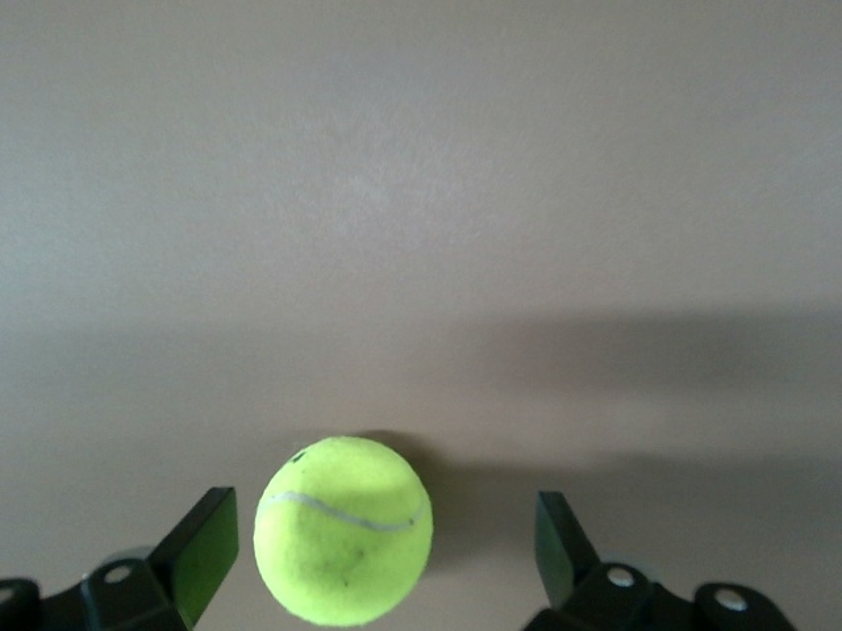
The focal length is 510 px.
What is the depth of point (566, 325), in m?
0.197
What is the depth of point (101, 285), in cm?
23.2
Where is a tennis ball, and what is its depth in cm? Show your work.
Position in the image: (344, 519)
Edges: (276, 598), (409, 465)
Size in pixels = √((409 − 276)² + (598 − 465)²) = 188 px
True size ≈ 6.2 cm
Distance = focal length × true size / size in pixels = 510 × 6.2 / 188 = 16.8 cm
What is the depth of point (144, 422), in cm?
23.5
